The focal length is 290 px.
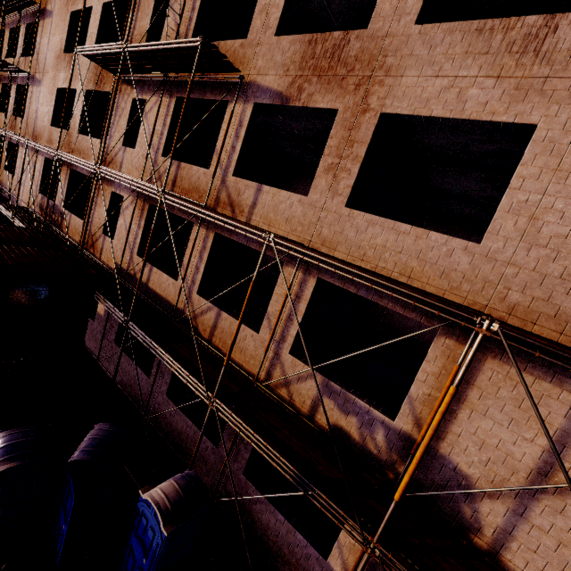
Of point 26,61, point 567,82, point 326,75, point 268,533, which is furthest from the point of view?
point 26,61

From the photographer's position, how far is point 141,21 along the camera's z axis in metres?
11.9

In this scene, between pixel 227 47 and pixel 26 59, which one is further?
pixel 26 59

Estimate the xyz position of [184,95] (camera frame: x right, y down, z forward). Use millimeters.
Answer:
(-3644, -6854, 10273)

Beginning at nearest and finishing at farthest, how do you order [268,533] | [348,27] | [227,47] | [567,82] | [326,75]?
[567,82], [326,75], [268,533], [227,47], [348,27]

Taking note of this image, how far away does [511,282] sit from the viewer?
5.11m

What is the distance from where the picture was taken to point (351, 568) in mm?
6527

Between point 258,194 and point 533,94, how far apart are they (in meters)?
6.15

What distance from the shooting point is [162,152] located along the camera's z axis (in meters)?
10.9

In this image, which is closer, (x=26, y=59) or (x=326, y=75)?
(x=326, y=75)

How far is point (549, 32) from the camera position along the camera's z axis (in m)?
4.93

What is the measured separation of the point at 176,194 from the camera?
997 cm

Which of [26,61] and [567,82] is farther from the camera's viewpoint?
[26,61]

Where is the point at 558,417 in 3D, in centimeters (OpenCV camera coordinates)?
(453, 218, 473)

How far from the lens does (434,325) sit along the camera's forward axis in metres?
5.75

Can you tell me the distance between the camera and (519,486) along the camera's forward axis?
484 centimetres

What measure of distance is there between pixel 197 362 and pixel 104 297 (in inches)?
178

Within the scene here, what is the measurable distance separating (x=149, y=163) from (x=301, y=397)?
411 inches

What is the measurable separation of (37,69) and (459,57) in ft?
82.9

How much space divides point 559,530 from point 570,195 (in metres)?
5.51

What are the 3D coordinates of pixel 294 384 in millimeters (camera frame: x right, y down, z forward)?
(245, 2601, 7465)

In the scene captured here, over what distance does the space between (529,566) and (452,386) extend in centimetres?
389

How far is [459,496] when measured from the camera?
5449 millimetres
